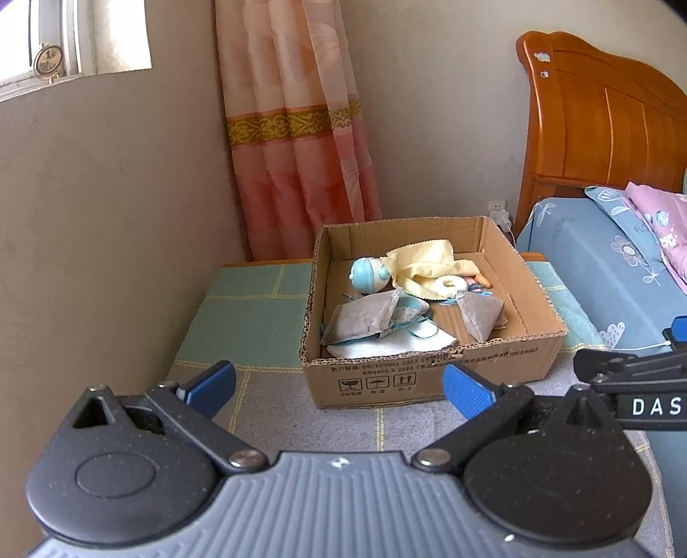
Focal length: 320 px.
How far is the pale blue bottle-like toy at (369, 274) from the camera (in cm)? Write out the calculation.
Real size ~ 4.7 cm
Edges: (351, 283), (386, 267)
Size in the image = sqrt((386 - 351)**2 + (283 - 267)**2) = 38 px
Distance from the camera = focal length * real size / size in the image = 320 * 4.7 / 38 = 39.6 cm
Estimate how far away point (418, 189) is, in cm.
111.8
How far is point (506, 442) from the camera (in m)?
0.060
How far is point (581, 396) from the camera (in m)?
0.076
